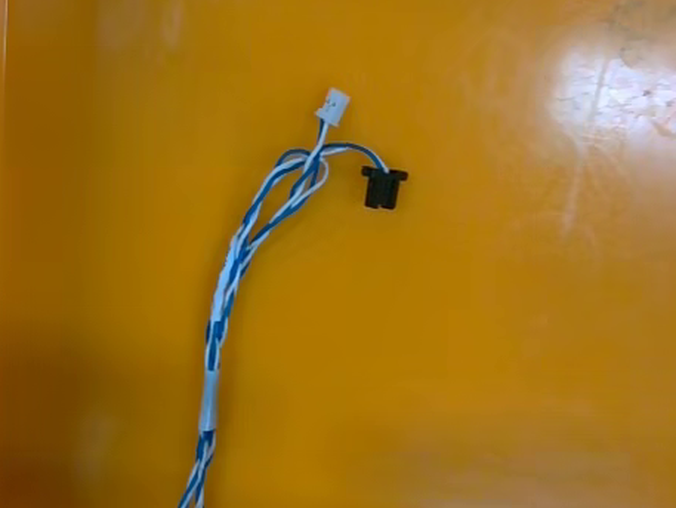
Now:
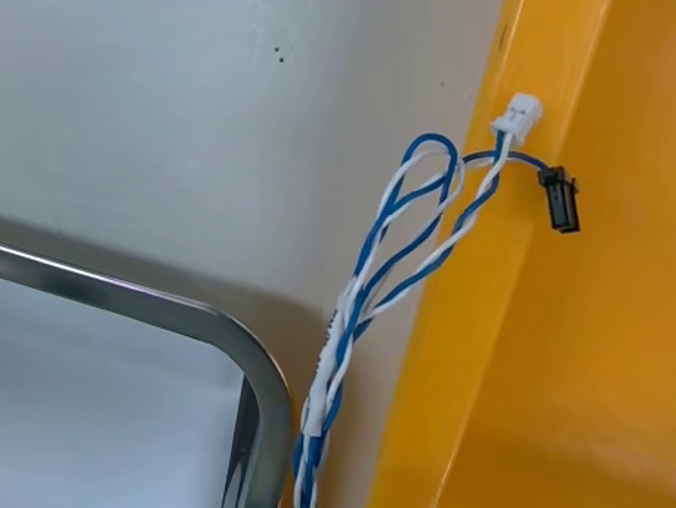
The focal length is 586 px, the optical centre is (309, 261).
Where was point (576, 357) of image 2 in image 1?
[117, 368]
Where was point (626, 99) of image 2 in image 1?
[95, 85]
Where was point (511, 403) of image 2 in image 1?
[65, 428]
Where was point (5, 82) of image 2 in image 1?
out of view
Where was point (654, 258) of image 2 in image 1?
[166, 251]
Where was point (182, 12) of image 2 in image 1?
out of view
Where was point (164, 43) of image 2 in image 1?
out of view
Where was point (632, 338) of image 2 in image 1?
[167, 339]
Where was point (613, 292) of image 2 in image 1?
[135, 292]
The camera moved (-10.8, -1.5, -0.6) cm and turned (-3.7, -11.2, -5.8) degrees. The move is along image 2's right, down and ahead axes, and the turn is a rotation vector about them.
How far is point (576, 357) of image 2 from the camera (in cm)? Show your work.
Same point in image 1: (117, 368)
Lens distortion: small
Without the rotation = (117, 368) rotated by (3.7, 11.2, 5.8) degrees = (231, 312)
Parallax in x = 231 - 576 = -345 px
Pixels from centre = 231 - 309 = -78 px
Depth = (focal length * move right - pixels from centre * move ahead) / parallax = (586 * (-10.8) - (-78) * (-0.6)) / (-345) = (-6328.8 - 46.8) / (-345) = -6375.6 / (-345) = 18.5 cm
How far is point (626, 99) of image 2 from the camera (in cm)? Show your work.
Same point in image 1: (95, 85)
Lens distortion: small
Without the rotation = (95, 85) rotated by (3.7, 11.2, 5.8) degrees = (234, 38)
Parallax in x = 234 - 626 = -392 px
Pixels from centre = 234 - 309 = -75 px
Depth = (focal length * move right - pixels from centre * move ahead) / parallax = (586 * (-10.8) - (-75) * (-0.6)) / (-392) = (-6328.8 - 45) / (-392) = -6373.8 / (-392) = 16.3 cm
